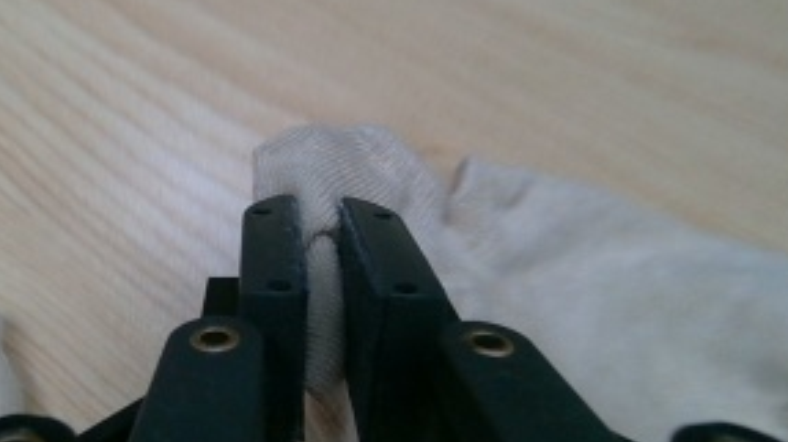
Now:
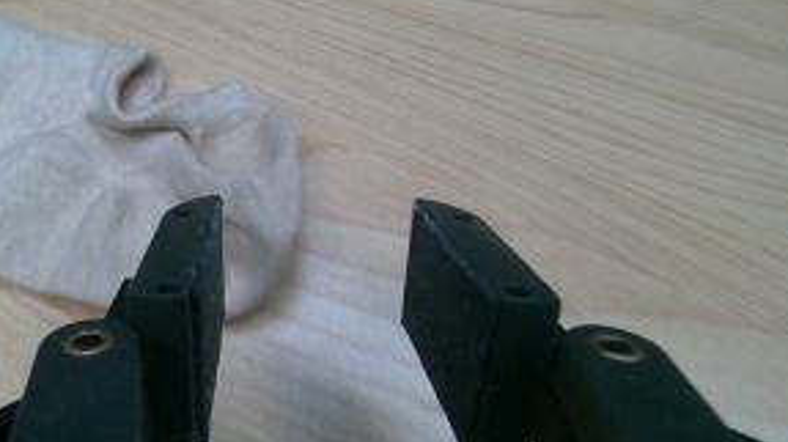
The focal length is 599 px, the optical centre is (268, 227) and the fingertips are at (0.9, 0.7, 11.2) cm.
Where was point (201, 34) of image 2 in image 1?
[309, 17]
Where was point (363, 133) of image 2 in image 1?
[478, 140]
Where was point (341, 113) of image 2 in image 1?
[456, 117]
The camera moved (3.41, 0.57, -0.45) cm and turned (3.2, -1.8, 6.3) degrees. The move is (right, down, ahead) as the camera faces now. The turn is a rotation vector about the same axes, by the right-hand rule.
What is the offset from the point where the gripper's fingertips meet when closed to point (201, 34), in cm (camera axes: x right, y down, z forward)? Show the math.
In image 1: (309, 17)
Lens distortion: small
Without the rotation = (309, 17) rotated by (-3.2, 1.8, -6.3) degrees = (306, 49)
Shift in x = 306 - 201 = 105 px
Pixels from centre = 306 - 268 = 38 px
Depth = (focal length * move right - pixels from centre * move ahead) / shift = (599 * 3.41 - 38 * (-0.45)) / 105 = (2042.59 - (-17.1)) / 105 = 2059.69 / 105 = 19.6 cm
Right of the camera = (x - centre x) * depth / focal length = (201 - 268) * 19.6 / 599 = -2.2 cm
Down from the camera = (y - centre y) * depth / focal length = (34 - 227) * 19.6 / 599 = -6.3 cm
Offset = (right, down, depth) - fingertips = (-2.2, -6.3, 19.6) - (0.9, 0.7, 11.2) = (-3.1, -7.0, 8.4) cm
Would closing now pinch that exact spot? no
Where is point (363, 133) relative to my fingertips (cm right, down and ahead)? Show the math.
In image 1: (478, 140)
Lens distortion: small
Without the rotation = (478, 140) rotated by (-3.2, 1.8, -6.3) degrees = (489, 149)
Shift in x = 489 - 363 = 126 px
Pixels from centre = 489 - 268 = 221 px
Depth = (focal length * move right - pixels from centre * move ahead) / shift = (599 * 3.41 - 221 * (-0.45)) / 126 = (2042.59 - (-99.45)) / 126 = 2142.04 / 126 = 17.0 cm
Right of the camera = (x - centre x) * depth / focal length = (363 - 268) * 17.0 / 599 = 2.7 cm
Down from the camera = (y - centre y) * depth / focal length = (133 - 227) * 17.0 / 599 = -2.7 cm
Offset = (right, down, depth) - fingertips = (2.7, -2.7, 17.0) - (0.9, 0.7, 11.2) = (1.8, -3.4, 5.8) cm
Would closing now pinch that exact spot? no
